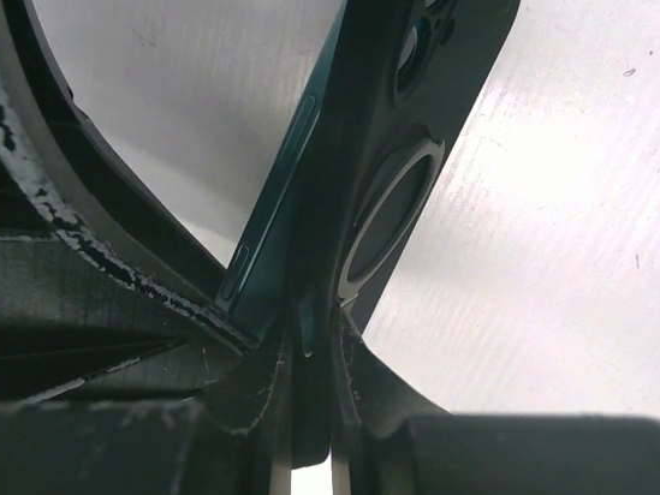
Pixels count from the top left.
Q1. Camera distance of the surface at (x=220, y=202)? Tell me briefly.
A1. Measured from the camera, the surface at (x=220, y=202) is 0.181 m away.

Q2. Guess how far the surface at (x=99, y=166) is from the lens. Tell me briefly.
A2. The range from the camera to the surface at (x=99, y=166) is 0.111 m.

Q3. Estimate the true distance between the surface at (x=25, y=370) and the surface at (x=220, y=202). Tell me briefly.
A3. The surface at (x=220, y=202) lies at a distance from the surface at (x=25, y=370) of about 0.101 m.

